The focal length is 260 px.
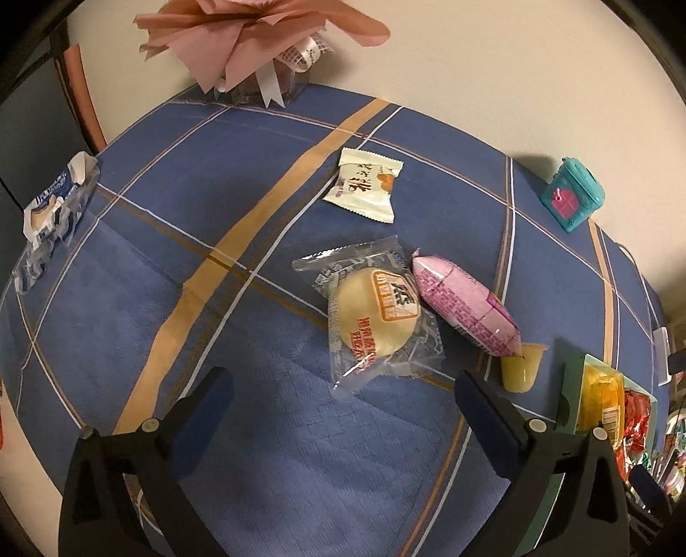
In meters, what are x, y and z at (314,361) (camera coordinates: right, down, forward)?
(-0.019, 0.045, 0.172)

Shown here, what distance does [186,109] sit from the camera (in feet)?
1.02

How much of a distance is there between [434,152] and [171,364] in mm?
361

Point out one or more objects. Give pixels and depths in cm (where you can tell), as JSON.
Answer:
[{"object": "white sachet", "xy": [364, 186], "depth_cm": 21.9}, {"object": "jelly cup", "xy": [521, 368], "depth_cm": 15.6}, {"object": "pink pack", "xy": [465, 306], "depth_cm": 15.3}, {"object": "clear-wrapped bun", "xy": [375, 315]}]

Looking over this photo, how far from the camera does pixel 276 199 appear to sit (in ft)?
0.74

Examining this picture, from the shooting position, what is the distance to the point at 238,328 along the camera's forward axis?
0.573ft

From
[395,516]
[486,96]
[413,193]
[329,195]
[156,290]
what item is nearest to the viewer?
[395,516]

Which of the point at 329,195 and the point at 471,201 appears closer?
the point at 329,195

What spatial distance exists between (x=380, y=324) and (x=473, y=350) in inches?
3.94

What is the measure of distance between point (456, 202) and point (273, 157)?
0.20 metres

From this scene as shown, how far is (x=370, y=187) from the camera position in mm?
219

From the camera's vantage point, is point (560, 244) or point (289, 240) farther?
point (560, 244)

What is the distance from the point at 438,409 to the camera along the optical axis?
6.49 inches

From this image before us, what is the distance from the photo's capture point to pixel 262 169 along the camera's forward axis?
0.24 metres

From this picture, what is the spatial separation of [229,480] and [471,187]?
14.24 inches

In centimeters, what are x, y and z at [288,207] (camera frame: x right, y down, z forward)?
(-4.8, -7.8, 22.4)

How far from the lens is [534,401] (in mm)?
170

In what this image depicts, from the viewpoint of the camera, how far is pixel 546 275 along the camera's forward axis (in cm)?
22.6
